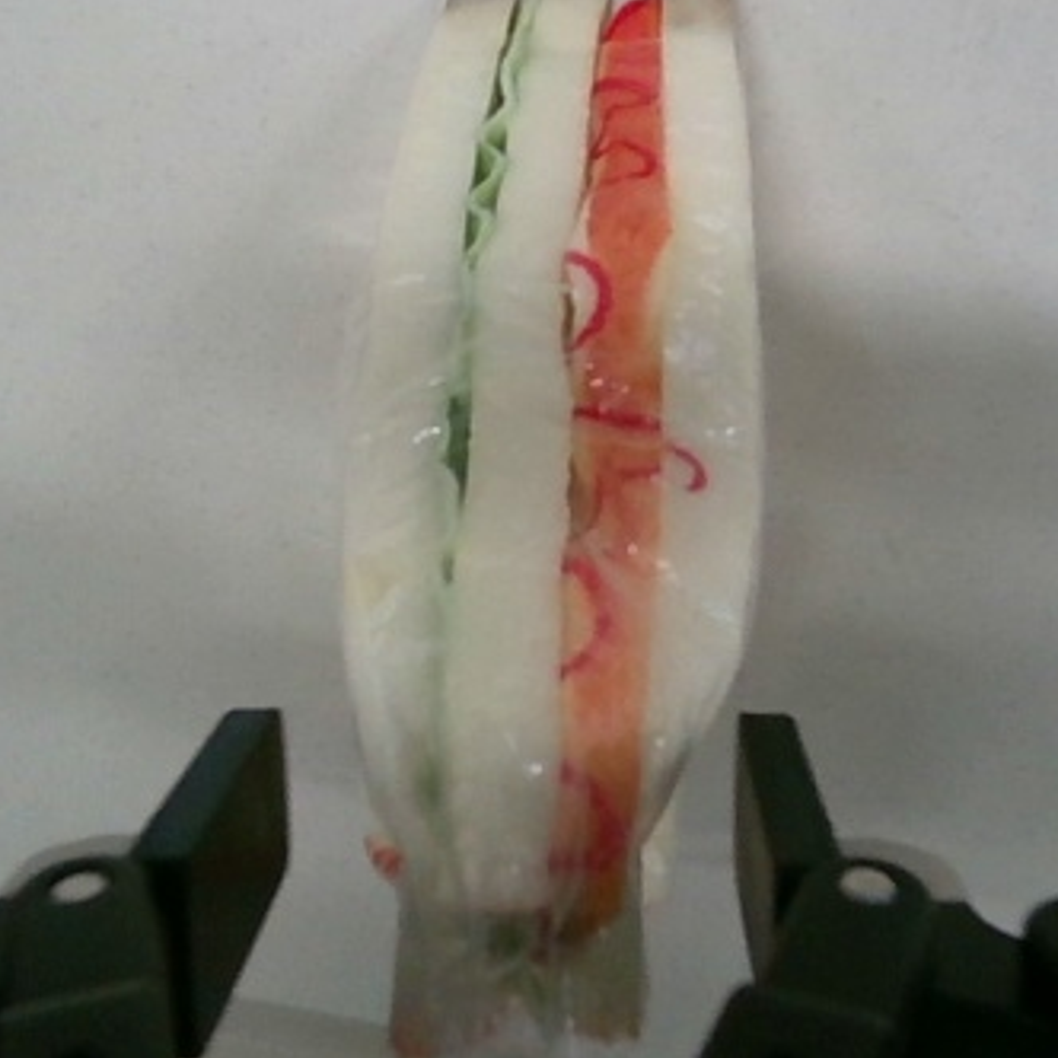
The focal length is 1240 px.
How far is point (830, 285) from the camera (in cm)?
21.0
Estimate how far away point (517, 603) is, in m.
0.14
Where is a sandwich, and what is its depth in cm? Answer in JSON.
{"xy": [549, 508], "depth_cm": 15.0}
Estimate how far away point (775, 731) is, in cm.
14.7
